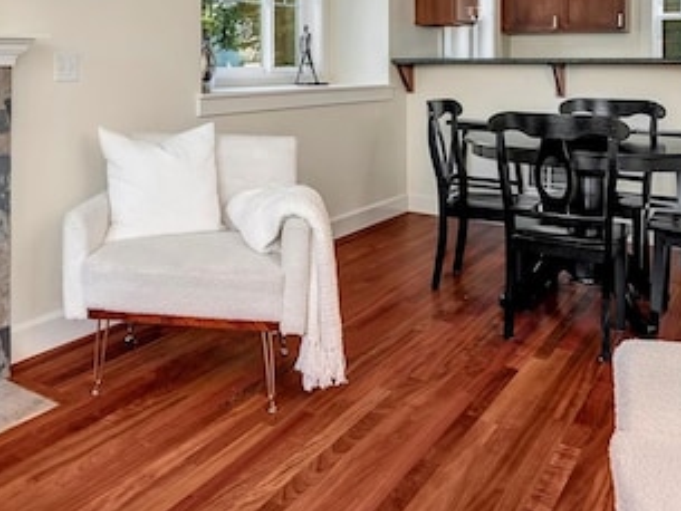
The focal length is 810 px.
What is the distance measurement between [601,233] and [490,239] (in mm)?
1734

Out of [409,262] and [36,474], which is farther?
[409,262]

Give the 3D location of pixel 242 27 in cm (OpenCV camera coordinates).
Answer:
(-61, -143, 494)

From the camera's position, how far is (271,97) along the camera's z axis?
14.2ft

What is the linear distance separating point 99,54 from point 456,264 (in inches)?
88.3

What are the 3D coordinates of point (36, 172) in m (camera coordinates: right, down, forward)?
(-1.14, -0.30, 2.89)

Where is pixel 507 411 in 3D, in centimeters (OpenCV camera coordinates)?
(52, 49, 280)

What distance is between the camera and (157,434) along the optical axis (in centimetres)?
246

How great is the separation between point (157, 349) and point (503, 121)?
171 cm

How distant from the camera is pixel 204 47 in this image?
433 cm

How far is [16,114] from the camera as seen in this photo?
2773 mm

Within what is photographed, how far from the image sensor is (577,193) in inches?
140

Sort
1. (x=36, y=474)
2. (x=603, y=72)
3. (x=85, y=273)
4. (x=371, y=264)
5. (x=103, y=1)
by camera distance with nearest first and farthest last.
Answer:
(x=36, y=474), (x=85, y=273), (x=103, y=1), (x=371, y=264), (x=603, y=72)

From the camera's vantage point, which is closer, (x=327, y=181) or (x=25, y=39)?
(x=25, y=39)

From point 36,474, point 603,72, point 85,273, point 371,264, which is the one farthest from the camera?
point 603,72

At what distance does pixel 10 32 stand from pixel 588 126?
86.5 inches

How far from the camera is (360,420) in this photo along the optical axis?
8.69ft

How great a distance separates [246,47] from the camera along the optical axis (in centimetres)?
500

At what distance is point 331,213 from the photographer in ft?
16.8

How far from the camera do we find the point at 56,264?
3.06 m

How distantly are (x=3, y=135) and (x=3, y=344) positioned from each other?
740mm

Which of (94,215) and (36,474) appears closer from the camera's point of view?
(36,474)

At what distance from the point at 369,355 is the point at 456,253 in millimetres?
1490
